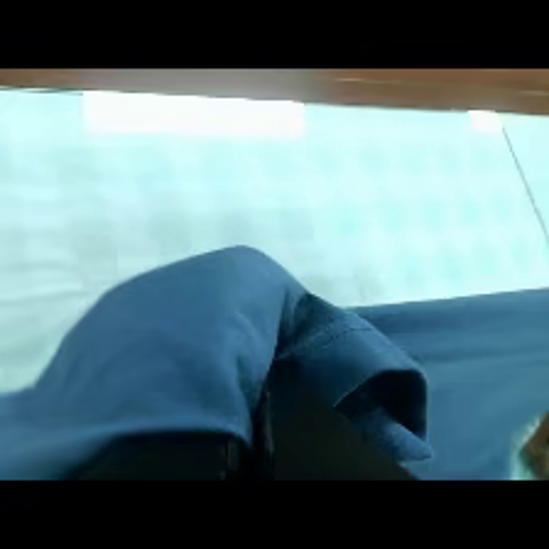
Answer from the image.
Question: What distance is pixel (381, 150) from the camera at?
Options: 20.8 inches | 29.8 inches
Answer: 29.8 inches

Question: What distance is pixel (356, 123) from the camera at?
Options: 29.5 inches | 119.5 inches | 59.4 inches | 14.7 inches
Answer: 29.5 inches

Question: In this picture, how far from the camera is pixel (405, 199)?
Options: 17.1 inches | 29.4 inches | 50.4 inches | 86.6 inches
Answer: 29.4 inches

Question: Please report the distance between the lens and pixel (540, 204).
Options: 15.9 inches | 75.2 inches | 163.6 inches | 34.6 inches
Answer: 34.6 inches

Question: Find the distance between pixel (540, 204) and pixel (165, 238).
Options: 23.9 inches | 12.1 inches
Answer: 23.9 inches

